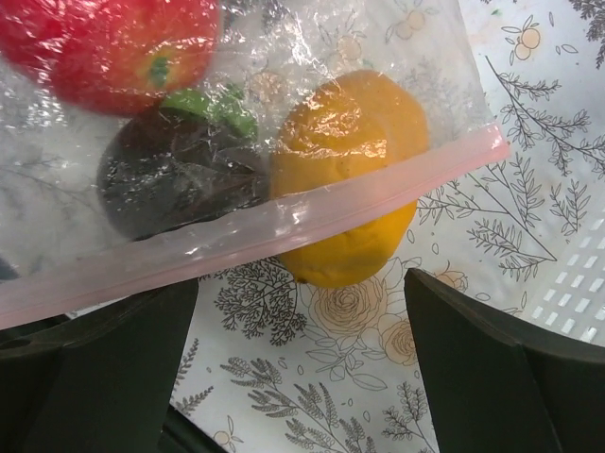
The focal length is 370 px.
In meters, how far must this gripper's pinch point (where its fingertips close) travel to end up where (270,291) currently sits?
0.050

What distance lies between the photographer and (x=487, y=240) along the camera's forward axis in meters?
0.200

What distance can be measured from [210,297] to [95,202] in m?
0.074

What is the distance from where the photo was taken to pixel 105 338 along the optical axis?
0.268ft

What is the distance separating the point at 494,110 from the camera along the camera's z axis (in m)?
0.191

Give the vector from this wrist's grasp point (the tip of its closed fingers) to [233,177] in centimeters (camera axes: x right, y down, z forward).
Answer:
(-3.2, -4.4, 2.7)

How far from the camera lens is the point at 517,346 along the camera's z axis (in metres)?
0.073

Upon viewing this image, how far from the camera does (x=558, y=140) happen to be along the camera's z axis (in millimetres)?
196

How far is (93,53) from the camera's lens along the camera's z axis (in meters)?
0.158

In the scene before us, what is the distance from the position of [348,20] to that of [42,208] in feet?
0.579

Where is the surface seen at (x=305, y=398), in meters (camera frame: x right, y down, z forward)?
(0.002, 0.093, 0.204)

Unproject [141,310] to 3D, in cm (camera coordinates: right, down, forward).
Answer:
(-4.4, 2.1, 10.0)

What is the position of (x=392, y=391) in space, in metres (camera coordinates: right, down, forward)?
(0.050, 0.090, 0.207)

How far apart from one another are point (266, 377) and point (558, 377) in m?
0.163

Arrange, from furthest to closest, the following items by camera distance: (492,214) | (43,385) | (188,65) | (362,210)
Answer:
1. (492,214)
2. (188,65)
3. (362,210)
4. (43,385)

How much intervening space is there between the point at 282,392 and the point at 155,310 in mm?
118

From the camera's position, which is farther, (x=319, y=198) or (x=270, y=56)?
(x=270, y=56)

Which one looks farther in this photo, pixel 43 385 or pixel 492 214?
pixel 492 214

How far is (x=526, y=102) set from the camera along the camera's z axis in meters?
0.192

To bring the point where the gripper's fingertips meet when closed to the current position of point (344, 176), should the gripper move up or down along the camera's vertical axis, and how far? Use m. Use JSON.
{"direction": "up", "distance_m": 0.040}

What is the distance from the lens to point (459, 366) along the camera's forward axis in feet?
0.320

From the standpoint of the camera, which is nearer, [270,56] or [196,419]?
[270,56]

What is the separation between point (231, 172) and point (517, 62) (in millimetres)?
157

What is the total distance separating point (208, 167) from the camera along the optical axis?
0.177m

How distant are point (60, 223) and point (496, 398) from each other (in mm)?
196

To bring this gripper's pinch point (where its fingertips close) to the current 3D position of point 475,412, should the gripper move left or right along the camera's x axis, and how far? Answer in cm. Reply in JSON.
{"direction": "right", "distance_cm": 4.3}

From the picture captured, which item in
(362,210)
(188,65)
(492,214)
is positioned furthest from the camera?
(492,214)
